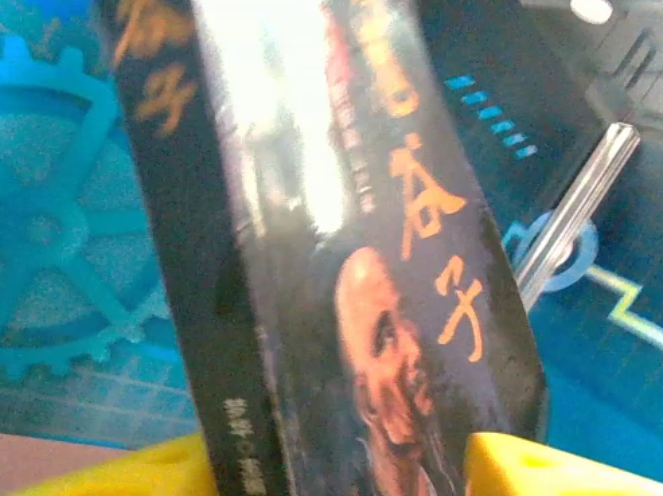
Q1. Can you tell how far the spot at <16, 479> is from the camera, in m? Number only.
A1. 0.287

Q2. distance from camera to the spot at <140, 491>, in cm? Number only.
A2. 6.9

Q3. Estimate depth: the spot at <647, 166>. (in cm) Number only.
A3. 71.9

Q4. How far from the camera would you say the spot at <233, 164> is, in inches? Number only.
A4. 2.6

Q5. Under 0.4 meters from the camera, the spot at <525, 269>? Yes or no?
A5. no

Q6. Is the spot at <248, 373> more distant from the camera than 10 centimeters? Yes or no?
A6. no

